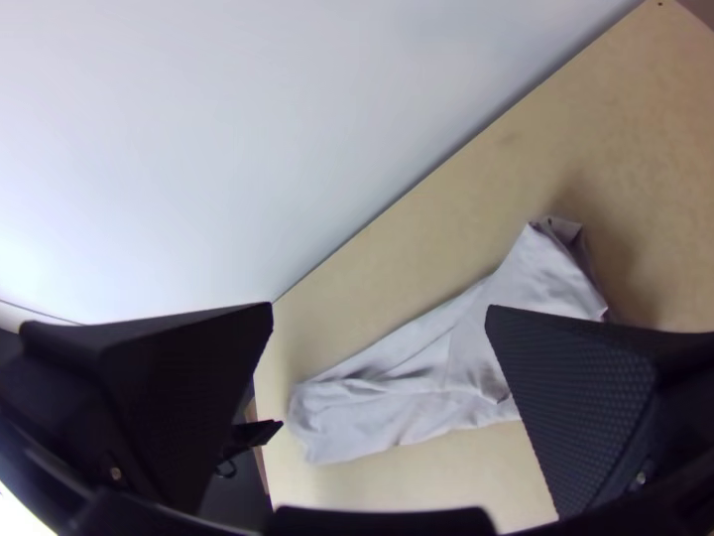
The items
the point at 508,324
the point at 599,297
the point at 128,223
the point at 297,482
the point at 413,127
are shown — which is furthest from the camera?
the point at 297,482

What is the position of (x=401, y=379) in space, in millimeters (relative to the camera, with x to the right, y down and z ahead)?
(61, 163, 473)

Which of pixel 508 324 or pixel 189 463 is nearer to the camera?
pixel 189 463

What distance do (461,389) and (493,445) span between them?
8.3 centimetres

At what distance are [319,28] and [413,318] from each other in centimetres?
39.2

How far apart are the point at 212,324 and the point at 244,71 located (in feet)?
1.176

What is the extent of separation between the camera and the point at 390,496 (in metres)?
0.454

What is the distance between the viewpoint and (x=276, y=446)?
790 mm

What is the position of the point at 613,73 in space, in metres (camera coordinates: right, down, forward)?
(0.288, -0.210, 0.254)

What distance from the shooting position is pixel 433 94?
396 millimetres

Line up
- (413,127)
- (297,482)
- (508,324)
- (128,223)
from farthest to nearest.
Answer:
(297,482) > (128,223) > (413,127) > (508,324)

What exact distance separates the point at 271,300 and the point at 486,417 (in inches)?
25.86

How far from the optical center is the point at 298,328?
0.750m

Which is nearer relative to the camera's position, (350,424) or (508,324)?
(508,324)

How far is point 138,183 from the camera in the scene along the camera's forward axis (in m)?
0.445

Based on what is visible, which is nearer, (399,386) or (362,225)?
(399,386)

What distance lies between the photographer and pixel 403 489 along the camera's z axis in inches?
17.18

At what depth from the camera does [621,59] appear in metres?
0.242

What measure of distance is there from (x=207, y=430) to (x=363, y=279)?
51.5 cm

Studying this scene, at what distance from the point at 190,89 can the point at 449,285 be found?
0.409 m

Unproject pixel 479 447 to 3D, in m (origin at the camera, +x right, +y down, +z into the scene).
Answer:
(0.142, 0.223, 0.355)

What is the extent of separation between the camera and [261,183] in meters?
0.501

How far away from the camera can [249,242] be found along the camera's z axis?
0.637 m
